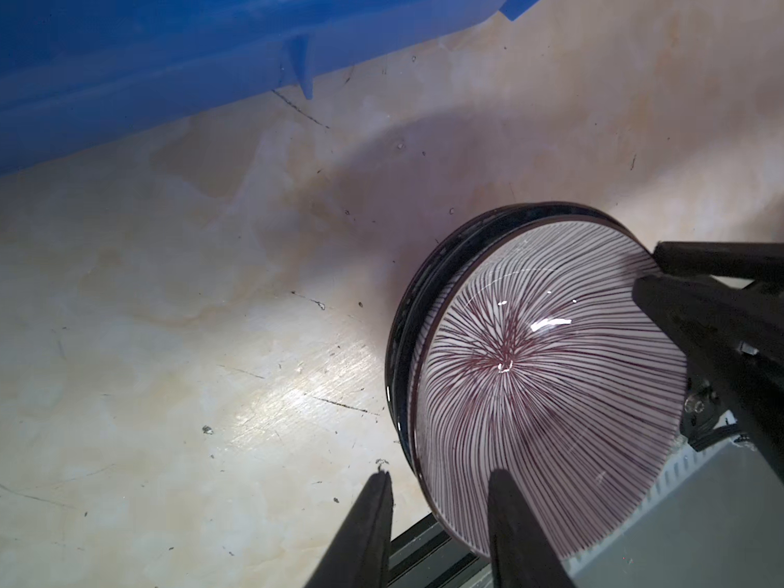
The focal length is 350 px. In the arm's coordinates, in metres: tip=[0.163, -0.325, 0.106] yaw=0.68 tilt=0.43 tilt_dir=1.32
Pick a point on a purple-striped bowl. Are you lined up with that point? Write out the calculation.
Purple-striped bowl: pixel (541, 377)
Where the gripper would land: (408, 448)
Offset right in the picture ≈ 0.075 m
Offset up in the picture ≈ 0.000 m
Picture right, in the arm's axes = (cos(yaw), sin(yaw)) = (cos(0.68), sin(0.68)) = (0.778, 0.629)
Picture up, in the arm's axes = (-sin(yaw), cos(yaw)) = (-0.629, 0.778)
Move = offset right × picture right + offset up × picture up = 0.075 × (0.778, 0.629) + 0.000 × (-0.629, 0.778) = (0.058, 0.047) m
Target = tip + move = (0.163, -0.325) + (0.058, 0.047) = (0.221, -0.278) m
Distance to move = √(0.058² + 0.047²) = 0.075 m
Lined up (within 0.02 m)? 0.075 ≥ 0.02, so no
